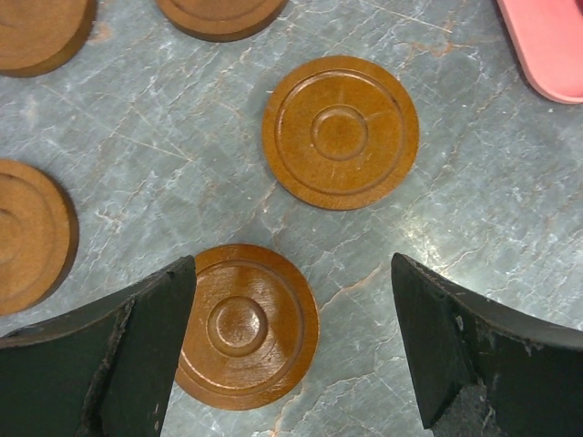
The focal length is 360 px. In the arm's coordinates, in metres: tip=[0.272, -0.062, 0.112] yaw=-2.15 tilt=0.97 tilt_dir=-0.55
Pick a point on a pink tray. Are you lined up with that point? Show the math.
Pink tray: at (545, 27)
Spot straight below the gripper: (299, 263)
Error right in the image ≈ 0.180 m
Error up in the image ≈ 0.170 m
Image right, in the arm's axes = (cos(yaw), sin(yaw)) = (cos(-2.15), sin(-2.15)) = (-0.547, -0.837)
Image up, in the arm's axes = (-sin(yaw), cos(yaw)) = (0.837, -0.547)
Move = error right × image right + error up × image up = 0.180 × (-0.547, -0.837) + 0.170 × (0.837, -0.547) = (0.044, -0.244) m
New position = tip + move = (0.272, -0.062) + (0.044, -0.244) = (0.316, -0.306) m
Distance to move = √(0.044² + (-0.244)²) = 0.248 m
Lined up (within 0.02 m)? 0.248 ≥ 0.02, so no
